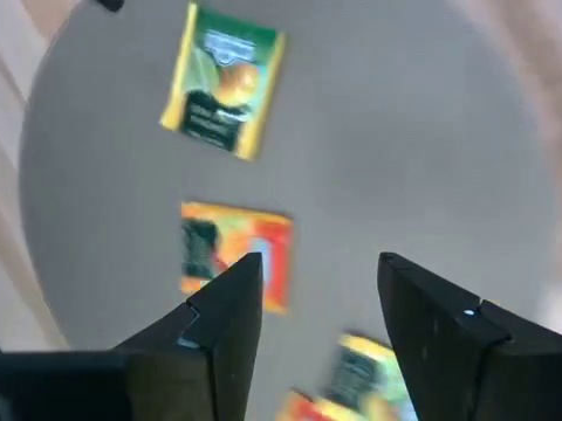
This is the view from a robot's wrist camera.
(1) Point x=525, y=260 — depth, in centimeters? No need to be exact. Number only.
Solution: 20
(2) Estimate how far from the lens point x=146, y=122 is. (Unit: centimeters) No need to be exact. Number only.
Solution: 26
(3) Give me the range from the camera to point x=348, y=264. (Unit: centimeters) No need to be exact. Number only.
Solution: 23
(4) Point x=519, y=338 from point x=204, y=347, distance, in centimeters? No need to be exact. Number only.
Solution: 5
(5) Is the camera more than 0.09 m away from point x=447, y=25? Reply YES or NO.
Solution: YES
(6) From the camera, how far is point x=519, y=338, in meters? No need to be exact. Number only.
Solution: 0.06
